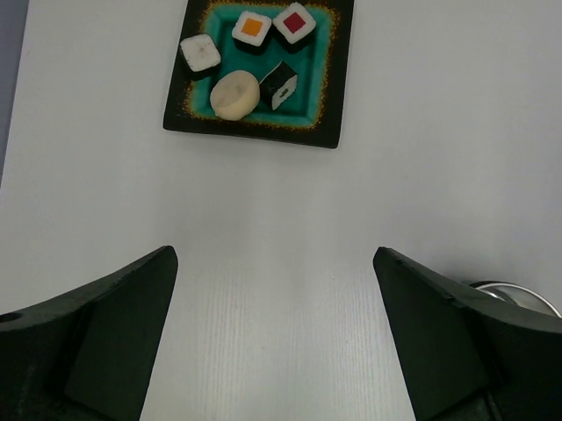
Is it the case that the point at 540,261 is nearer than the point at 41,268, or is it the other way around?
the point at 540,261

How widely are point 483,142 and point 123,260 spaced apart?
44.5cm

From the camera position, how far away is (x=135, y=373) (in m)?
0.108

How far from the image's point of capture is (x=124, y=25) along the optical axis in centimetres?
44.9

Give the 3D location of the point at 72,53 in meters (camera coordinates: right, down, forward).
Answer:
(-0.277, -0.212, 0.447)

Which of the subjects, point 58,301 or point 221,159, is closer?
point 58,301

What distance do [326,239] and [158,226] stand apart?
0.197 meters

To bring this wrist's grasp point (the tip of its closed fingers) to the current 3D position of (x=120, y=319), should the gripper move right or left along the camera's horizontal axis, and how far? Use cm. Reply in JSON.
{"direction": "left", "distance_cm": 4.5}

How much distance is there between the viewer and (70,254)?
402 mm

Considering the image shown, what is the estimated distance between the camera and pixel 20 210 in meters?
0.414

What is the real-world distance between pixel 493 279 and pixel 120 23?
1.835ft

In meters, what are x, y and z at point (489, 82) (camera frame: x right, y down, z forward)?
(0.252, -0.159, 0.412)

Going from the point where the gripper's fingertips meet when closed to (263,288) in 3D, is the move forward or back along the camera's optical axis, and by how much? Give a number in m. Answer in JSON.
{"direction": "forward", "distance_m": 0.236}

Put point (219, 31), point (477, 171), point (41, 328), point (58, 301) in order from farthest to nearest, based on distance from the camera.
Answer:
point (219, 31) > point (477, 171) > point (58, 301) > point (41, 328)

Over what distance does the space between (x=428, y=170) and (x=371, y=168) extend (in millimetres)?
67

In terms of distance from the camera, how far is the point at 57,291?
1.296 ft

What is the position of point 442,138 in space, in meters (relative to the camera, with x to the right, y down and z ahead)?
(0.189, -0.090, 0.404)

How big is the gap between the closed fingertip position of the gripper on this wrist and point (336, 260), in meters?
0.248

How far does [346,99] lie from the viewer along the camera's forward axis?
41.7 cm

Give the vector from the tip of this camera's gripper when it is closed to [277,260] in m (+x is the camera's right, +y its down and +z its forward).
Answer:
(-0.004, 0.033, 0.240)

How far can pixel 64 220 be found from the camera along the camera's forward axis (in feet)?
1.342

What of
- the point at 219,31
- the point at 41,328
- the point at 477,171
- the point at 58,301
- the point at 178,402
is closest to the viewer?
the point at 41,328

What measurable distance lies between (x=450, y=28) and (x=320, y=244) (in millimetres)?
318

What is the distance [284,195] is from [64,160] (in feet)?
0.913

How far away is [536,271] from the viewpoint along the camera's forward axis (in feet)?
1.226

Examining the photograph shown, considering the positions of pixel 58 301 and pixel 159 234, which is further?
pixel 159 234

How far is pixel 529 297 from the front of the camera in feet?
1.109
